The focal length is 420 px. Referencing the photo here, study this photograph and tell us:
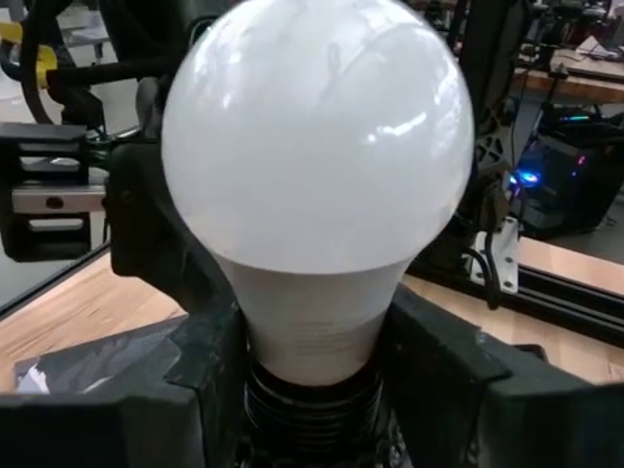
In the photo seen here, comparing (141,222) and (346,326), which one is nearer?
(346,326)

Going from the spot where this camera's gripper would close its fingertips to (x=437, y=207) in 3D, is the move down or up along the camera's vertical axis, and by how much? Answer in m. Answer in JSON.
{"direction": "up", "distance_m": 0.022}

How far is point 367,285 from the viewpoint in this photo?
2.73 inches

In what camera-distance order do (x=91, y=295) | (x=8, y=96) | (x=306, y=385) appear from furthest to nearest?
1. (x=8, y=96)
2. (x=91, y=295)
3. (x=306, y=385)

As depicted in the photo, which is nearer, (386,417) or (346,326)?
(346,326)

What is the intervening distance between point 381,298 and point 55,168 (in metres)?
0.140

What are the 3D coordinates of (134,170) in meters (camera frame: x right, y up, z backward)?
(-0.067, 0.024, -0.153)

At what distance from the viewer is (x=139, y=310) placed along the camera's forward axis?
0.407 meters

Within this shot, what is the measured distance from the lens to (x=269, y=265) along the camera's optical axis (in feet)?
0.211

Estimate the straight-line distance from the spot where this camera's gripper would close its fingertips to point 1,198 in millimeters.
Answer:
123

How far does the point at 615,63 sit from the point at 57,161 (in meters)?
2.194

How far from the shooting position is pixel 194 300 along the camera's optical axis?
15.0cm

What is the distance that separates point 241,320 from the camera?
0.083 meters

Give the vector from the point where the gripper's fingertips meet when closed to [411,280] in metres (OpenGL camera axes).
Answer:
(0.116, -0.036, -0.402)

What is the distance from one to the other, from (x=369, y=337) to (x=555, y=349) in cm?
43.7

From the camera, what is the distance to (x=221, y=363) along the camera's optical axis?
67 millimetres

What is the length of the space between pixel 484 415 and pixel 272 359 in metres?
0.042

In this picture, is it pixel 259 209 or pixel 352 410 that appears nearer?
pixel 259 209

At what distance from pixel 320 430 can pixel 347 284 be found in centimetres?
4.6

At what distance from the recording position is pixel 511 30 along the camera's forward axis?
388 mm

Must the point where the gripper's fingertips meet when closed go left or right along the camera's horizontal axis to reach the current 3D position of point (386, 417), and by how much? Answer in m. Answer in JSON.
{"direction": "right", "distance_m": 0.018}

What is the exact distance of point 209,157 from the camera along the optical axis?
62 mm

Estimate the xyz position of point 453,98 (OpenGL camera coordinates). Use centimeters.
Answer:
(2.1, 2.0, -6.5)

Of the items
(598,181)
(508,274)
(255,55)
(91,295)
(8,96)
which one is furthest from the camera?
(8,96)

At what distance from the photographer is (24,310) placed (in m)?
0.383

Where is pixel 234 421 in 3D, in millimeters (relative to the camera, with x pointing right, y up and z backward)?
(-15, -37, -81)

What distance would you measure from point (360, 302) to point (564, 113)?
2473 mm
